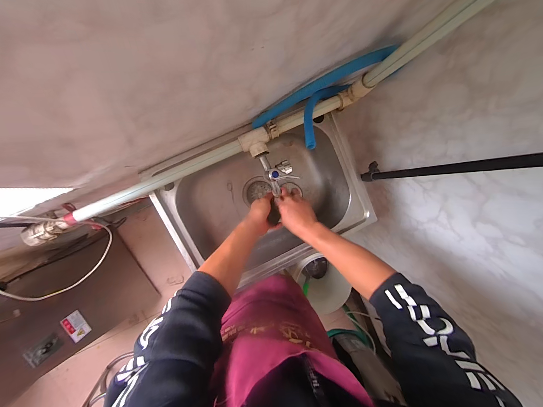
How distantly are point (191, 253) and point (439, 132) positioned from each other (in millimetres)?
582

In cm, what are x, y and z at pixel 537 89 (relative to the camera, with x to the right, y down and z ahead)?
(35.1, -15.1, 30.7)

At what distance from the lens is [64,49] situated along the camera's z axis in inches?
5.46

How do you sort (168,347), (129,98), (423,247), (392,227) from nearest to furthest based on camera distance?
(129,98)
(168,347)
(423,247)
(392,227)

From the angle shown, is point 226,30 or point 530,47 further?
point 530,47

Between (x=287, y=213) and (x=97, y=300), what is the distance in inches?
38.71

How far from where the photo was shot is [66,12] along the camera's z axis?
0.117 metres

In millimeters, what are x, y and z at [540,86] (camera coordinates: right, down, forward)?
(349, -152, 303)

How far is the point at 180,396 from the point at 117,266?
1085 mm

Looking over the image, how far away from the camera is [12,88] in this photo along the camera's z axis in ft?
0.485

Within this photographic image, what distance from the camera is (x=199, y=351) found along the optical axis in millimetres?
304

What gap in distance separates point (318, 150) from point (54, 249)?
1.441m

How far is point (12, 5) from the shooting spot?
0.105m

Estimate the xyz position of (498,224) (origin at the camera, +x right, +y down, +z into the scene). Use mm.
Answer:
(415, 40, 427)

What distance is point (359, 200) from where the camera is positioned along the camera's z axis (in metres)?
0.601

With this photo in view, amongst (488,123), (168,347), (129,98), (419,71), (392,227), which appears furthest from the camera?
(392,227)

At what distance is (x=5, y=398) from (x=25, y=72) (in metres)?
1.018

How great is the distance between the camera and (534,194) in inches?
14.01

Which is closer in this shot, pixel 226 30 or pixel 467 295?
pixel 226 30

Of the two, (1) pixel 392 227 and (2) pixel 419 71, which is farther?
(1) pixel 392 227

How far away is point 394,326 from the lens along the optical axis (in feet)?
1.148

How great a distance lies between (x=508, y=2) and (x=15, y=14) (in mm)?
494

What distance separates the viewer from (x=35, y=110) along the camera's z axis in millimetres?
179
